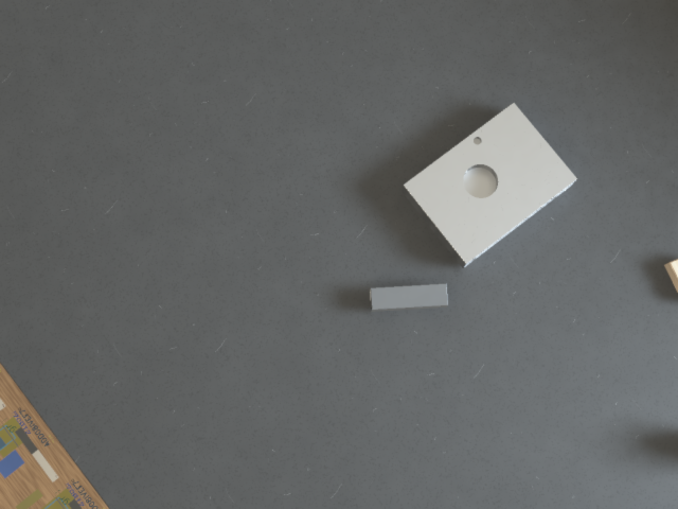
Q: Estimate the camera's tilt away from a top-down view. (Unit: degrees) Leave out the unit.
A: 10
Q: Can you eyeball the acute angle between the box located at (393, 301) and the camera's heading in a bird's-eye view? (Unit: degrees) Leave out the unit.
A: 88
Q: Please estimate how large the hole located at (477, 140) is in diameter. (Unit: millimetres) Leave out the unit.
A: 10
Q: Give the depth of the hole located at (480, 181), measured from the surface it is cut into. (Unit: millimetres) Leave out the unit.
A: 15
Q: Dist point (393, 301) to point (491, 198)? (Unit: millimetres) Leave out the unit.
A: 180
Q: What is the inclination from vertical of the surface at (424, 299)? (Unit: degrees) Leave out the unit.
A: 90
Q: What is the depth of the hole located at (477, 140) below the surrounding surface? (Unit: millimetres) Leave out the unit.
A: 7
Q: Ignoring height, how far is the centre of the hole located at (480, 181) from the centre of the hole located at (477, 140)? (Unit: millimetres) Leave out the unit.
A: 53
